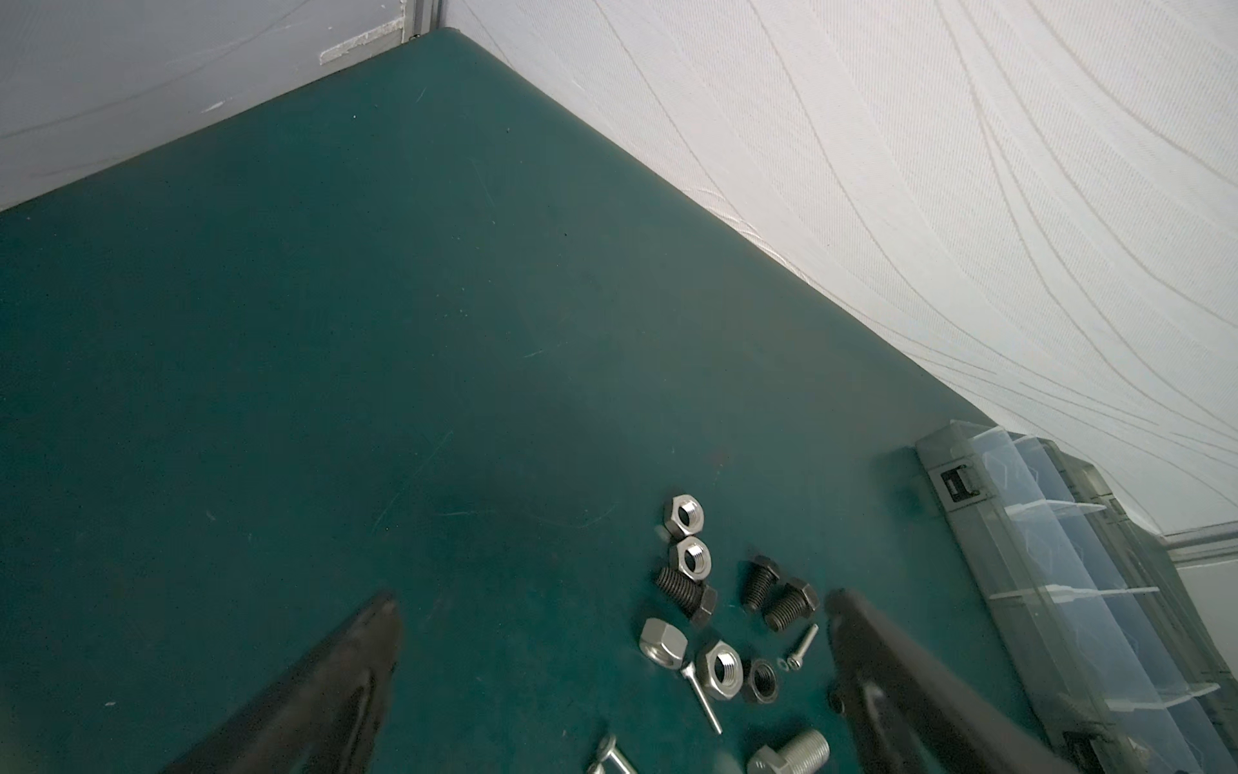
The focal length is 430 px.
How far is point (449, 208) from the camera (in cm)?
33.7
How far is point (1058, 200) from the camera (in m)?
0.409
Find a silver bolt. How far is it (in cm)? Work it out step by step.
Position in the image: (810, 635)
Endpoints: (791, 669), (811, 624)
Size in pixels = √((811 − 791)² + (669 − 624)²) = 49 px
Physical size ≈ 3.1 cm
Depth = focal length × physical size / size in pixels = 430 × 3.1 / 49 = 27.2 cm
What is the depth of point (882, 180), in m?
0.451
